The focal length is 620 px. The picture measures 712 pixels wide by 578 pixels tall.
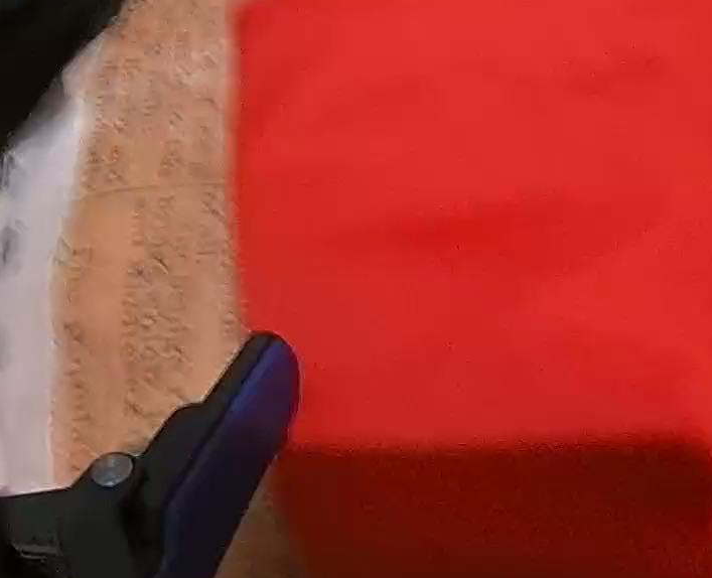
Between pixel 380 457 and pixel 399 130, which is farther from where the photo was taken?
pixel 399 130

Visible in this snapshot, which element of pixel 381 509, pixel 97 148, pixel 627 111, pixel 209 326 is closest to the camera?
pixel 381 509

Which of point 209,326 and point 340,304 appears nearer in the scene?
point 340,304

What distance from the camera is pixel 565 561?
9.6cm

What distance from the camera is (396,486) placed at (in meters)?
0.11

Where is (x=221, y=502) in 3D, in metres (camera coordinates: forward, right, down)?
(0.089, -0.022, 0.033)

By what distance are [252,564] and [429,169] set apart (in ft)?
0.34

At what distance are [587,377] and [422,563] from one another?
0.04 meters

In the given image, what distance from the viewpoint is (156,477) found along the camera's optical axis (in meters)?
0.08

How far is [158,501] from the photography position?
0.08 metres

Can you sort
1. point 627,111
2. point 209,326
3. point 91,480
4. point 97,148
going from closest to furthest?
point 91,480
point 627,111
point 209,326
point 97,148

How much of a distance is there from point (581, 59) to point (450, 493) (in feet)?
0.35

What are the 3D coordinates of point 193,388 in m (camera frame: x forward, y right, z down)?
(0.167, -0.046, 0.028)

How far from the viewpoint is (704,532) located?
0.09m

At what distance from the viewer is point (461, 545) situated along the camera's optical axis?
102mm

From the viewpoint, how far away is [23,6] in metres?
0.21

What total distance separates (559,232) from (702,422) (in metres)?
0.05

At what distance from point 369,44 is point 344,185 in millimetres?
43

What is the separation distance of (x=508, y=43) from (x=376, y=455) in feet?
0.34

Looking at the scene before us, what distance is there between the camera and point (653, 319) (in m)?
0.11

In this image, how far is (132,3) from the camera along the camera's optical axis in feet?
0.81

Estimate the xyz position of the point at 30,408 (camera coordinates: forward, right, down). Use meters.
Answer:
(0.181, -0.108, 0.042)

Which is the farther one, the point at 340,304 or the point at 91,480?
the point at 340,304
